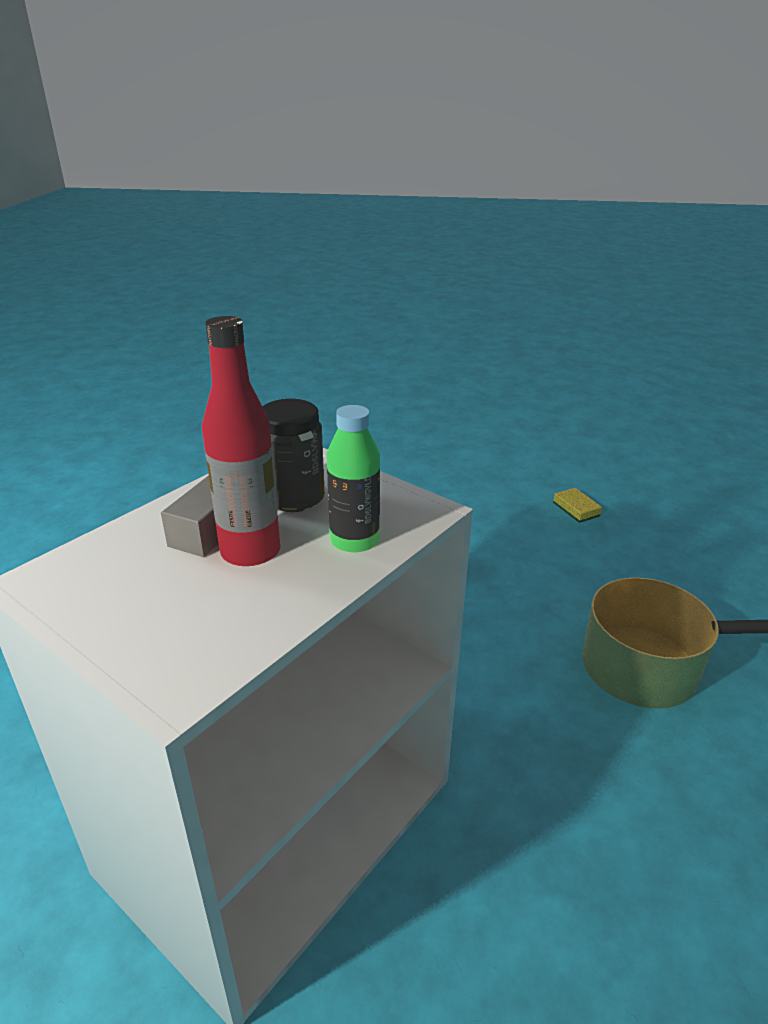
1. At what distance from the camera does point (437, 348) appear in cm? Digits only.
253.0
2. At what distance from the camera does point (89, 535) appear in cm? Digits only.
72.5
3. At what distance from the camera does the sponge at pixel (577, 505) appear in cm? Digits only.
161.2
4. At what distance from the camera does the pot at pixel (652, 631) appear in cm? Digits only.
129.7
